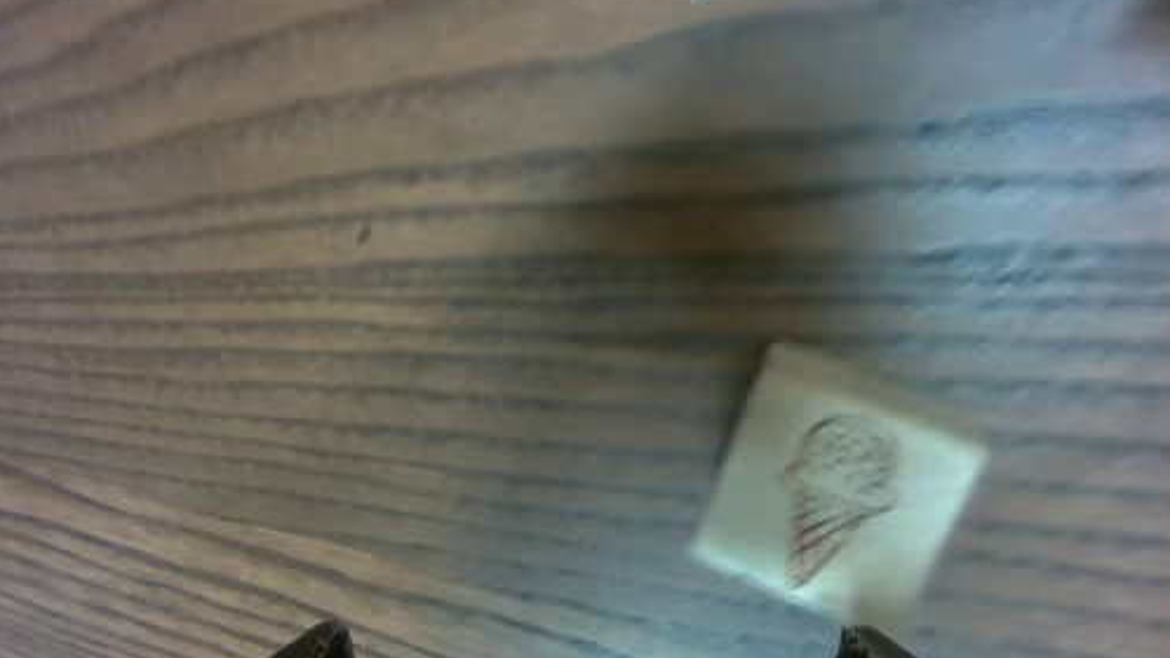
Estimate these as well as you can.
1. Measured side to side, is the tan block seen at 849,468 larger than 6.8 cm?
No.
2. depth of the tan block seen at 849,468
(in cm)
Its depth is about 10.0 cm.
